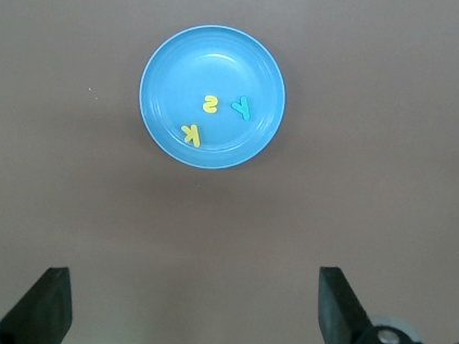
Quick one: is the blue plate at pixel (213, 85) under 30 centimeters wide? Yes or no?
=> Yes
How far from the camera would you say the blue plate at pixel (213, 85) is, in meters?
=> Approximately 0.589 meters
